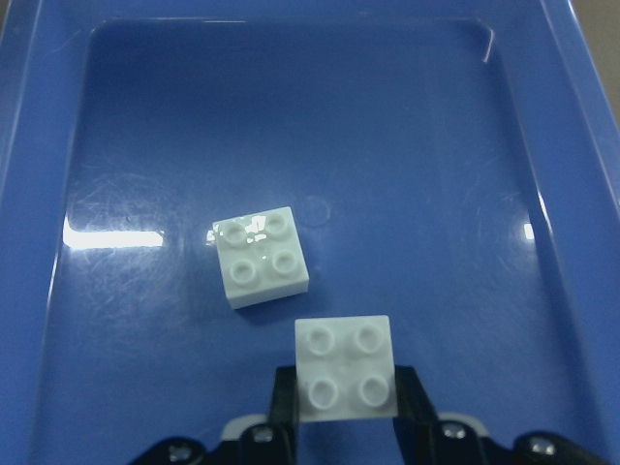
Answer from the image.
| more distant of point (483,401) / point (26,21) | point (26,21) |
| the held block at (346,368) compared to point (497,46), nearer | the held block at (346,368) |
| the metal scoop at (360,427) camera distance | not found |
